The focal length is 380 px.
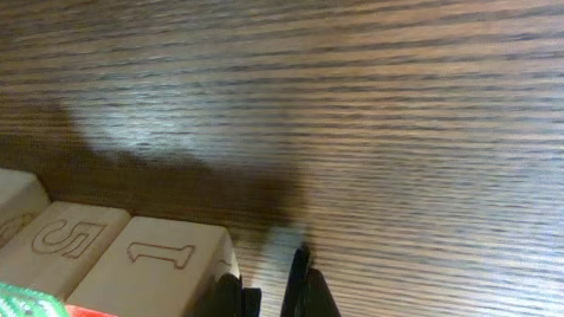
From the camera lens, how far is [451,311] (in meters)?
0.10

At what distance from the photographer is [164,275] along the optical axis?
0.284ft

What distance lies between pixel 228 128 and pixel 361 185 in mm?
30

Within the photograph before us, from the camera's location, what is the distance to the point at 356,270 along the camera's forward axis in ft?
0.32

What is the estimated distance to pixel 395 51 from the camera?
0.07 metres

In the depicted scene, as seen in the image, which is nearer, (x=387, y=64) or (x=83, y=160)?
(x=387, y=64)

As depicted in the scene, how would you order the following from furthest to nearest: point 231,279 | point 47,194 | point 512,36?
point 47,194 > point 231,279 > point 512,36

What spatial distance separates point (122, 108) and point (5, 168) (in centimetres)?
5.7

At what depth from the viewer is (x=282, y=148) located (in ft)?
0.27

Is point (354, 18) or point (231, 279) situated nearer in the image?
point (354, 18)

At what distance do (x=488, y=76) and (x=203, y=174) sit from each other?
6.1 centimetres

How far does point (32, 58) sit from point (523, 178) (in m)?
0.11

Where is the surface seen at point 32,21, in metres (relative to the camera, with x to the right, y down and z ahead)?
(-0.055, -0.030, 0.079)

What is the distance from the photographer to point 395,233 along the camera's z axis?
0.283 ft

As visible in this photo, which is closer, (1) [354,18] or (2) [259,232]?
(1) [354,18]

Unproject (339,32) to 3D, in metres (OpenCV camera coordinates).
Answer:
(0.010, -0.021, 0.065)

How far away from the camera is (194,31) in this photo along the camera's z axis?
2.82 inches

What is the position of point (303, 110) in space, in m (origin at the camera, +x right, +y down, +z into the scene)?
(0.004, -0.009, 0.075)

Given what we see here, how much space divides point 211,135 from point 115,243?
41 millimetres

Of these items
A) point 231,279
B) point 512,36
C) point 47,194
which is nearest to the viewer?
point 512,36

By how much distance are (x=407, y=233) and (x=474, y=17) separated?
0.05m

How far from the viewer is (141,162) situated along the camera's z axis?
0.10m

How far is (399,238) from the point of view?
8.7 cm
